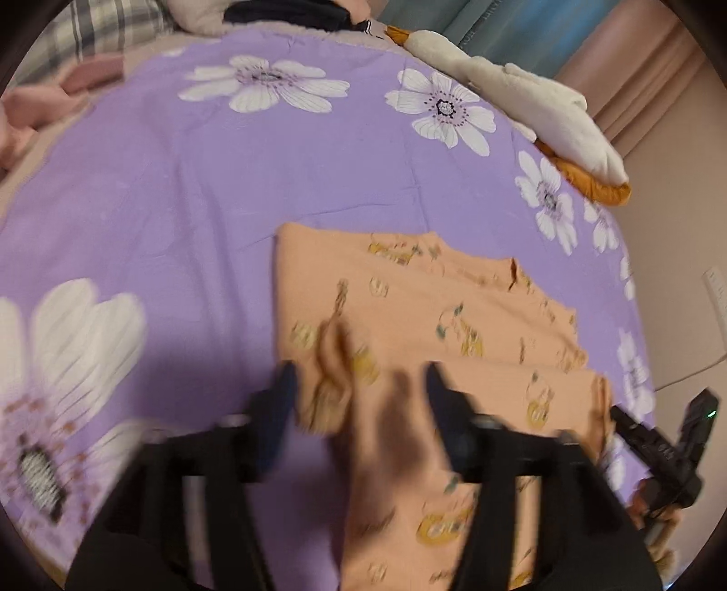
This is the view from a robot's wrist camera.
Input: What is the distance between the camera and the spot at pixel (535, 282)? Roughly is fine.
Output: 31cm
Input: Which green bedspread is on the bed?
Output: The bedspread is purple, not green.
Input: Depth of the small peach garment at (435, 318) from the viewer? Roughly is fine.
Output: 19cm
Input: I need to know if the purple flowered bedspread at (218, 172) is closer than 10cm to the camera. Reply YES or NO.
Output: NO
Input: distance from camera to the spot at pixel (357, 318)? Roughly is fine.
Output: 16cm
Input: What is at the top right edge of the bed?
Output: A white plush toy with orange parts
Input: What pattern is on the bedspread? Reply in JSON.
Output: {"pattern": "large white flowers"}
